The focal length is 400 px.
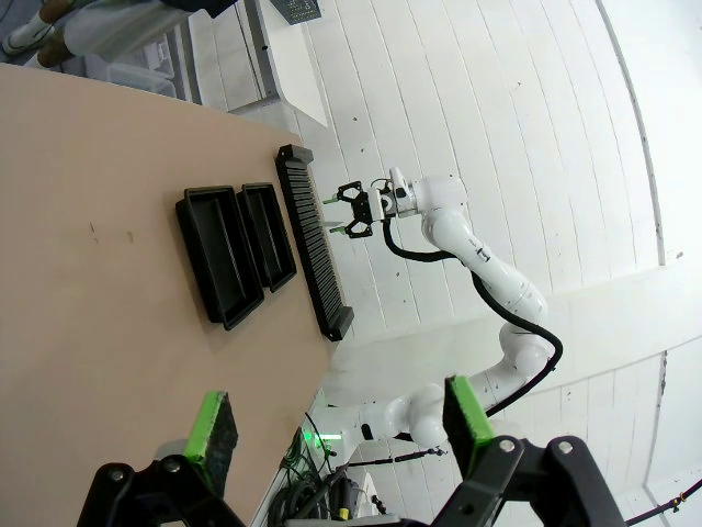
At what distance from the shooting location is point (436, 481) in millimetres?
2356

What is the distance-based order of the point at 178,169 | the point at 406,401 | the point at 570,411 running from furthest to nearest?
1. the point at 570,411
2. the point at 406,401
3. the point at 178,169

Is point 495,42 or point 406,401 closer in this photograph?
point 406,401

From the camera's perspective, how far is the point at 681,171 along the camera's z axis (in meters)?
1.71

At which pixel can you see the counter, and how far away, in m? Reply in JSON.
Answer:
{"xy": [99, 275], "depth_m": 0.326}

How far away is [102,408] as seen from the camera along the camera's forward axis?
29.2cm

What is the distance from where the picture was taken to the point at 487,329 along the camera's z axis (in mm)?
2005

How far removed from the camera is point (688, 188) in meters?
1.72

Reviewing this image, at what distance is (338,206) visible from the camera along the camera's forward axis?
210.9 centimetres

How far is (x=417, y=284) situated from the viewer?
208.0cm

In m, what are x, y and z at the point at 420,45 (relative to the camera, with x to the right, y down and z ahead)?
(0.374, -1.190, 1.865)

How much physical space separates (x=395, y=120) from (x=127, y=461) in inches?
77.92

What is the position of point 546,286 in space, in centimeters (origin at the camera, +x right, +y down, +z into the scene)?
(108.4, 9.3, 201.1)

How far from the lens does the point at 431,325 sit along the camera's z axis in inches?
83.00

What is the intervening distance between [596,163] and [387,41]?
1.31 m

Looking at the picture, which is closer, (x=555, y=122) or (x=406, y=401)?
(x=406, y=401)

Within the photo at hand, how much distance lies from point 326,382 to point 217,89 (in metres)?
1.82

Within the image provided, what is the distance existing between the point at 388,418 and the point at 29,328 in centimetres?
95.2
